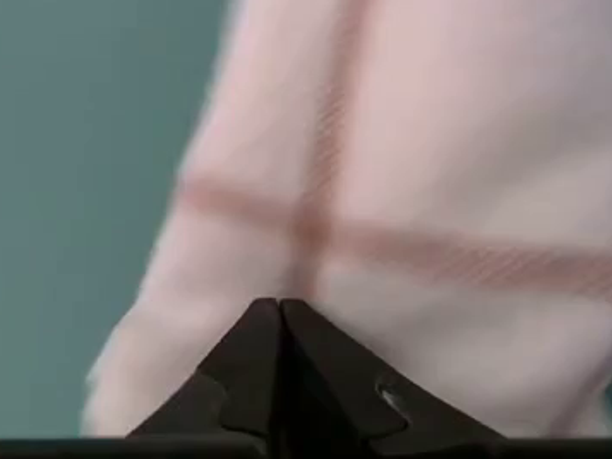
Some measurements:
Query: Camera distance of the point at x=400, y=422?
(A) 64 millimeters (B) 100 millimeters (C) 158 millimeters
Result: (A)
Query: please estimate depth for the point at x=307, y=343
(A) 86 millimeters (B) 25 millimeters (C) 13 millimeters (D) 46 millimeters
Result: (A)
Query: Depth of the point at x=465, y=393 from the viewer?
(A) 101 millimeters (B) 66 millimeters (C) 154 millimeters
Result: (A)
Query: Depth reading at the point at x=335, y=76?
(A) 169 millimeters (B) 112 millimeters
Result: (B)
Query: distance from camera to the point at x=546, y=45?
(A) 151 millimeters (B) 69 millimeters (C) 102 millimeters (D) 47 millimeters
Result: (C)
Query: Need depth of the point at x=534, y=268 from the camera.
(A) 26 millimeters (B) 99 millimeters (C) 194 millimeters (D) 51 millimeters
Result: (B)
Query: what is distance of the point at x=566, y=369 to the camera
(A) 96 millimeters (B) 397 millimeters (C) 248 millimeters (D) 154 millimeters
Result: (A)
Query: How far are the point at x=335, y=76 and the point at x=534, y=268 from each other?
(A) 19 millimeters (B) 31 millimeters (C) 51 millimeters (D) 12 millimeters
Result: (C)
